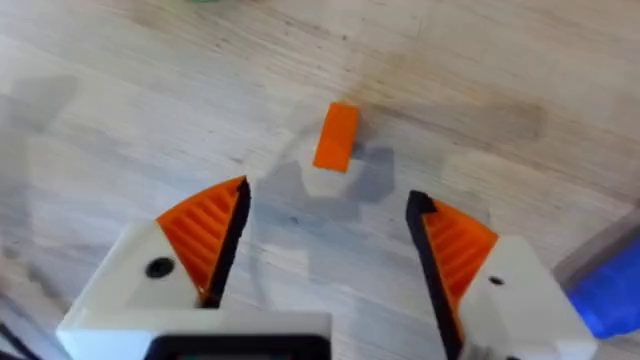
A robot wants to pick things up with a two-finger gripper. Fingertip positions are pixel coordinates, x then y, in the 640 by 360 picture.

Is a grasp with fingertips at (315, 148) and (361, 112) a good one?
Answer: No

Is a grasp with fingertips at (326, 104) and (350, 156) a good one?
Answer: No

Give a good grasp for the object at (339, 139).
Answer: [[305, 128], [370, 139]]

